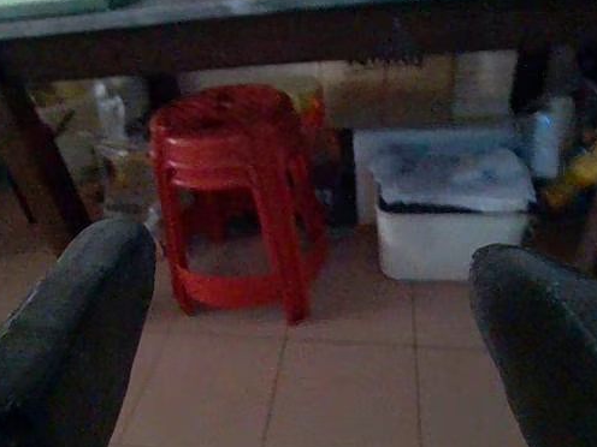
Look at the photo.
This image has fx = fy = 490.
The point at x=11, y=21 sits 70.5 cm from the camera.
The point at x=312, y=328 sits 110.6 cm from the camera.
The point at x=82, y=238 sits 8.4 cm from the camera.
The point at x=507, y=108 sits 118.3 cm from the camera.
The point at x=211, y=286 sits 105.1 cm from the camera.
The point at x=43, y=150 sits 90.2 cm from the camera.
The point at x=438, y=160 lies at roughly 110.6 cm from the camera.
